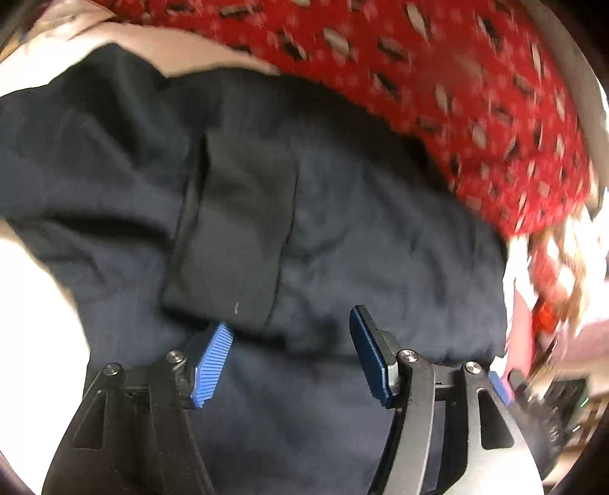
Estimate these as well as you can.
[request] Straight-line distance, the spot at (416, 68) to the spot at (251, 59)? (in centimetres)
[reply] 17.1 cm
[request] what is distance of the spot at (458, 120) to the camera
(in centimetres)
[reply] 18.4 cm
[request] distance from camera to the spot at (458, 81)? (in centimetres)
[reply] 14.2 cm
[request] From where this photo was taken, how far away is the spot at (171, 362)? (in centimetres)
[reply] 6.9 cm
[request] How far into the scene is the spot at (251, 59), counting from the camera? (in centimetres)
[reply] 19.0 cm
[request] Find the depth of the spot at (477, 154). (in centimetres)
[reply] 20.9 cm
